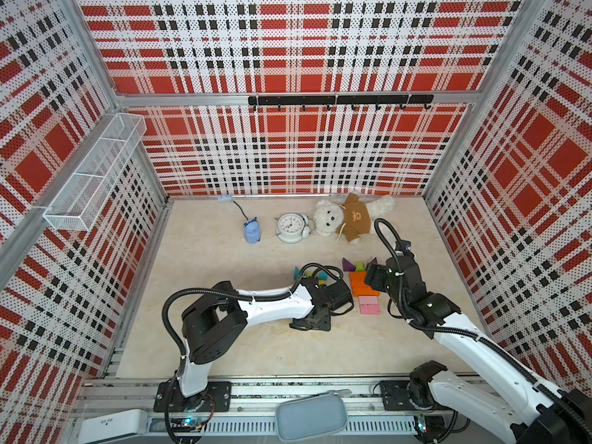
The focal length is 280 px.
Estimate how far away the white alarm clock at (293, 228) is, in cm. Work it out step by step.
Real size ≈ 13.0 cm
Endpoints: (276, 228), (310, 228)
Size in the image = 310 − 276 = 34 px
Depth = focal length × real size / size in the image = 280 × 13.0 / 34 = 107.1 cm
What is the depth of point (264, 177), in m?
1.227
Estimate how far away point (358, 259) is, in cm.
105.0
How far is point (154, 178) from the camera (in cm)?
116.2
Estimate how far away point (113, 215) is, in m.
0.924
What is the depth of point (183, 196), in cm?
128.0
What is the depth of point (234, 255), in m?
1.045
